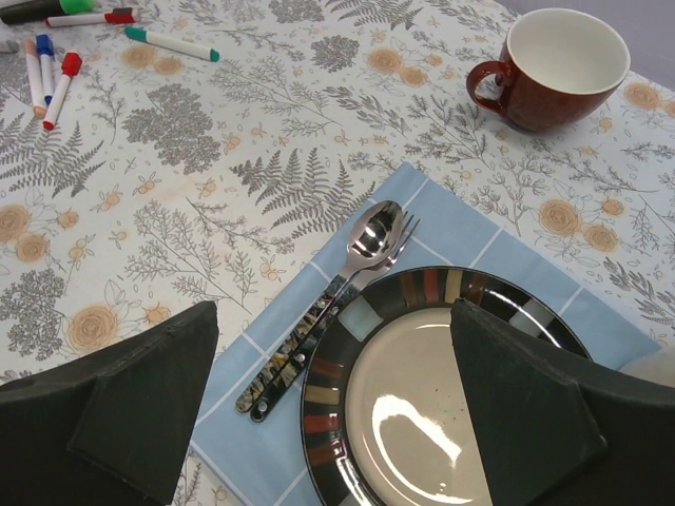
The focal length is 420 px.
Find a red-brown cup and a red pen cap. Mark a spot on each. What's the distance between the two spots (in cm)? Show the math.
Red-brown cup: pixel (563, 62), depth: about 39.4 cm
Red pen cap: pixel (71, 63), depth: about 46.2 cm
Offset in the image plane: about 51.9 cm
Depth offset = 46.2 - 39.4 = 6.8 cm
Straight-line distance = sqrt(offset in the image plane^2 + depth offset^2) = sqrt(51.9^2 + 6.8^2) = 52.3 cm
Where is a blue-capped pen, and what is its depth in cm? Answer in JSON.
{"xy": [45, 47], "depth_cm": 47.3}
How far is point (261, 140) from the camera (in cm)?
43.0
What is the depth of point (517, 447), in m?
0.094
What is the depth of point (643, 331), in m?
0.345
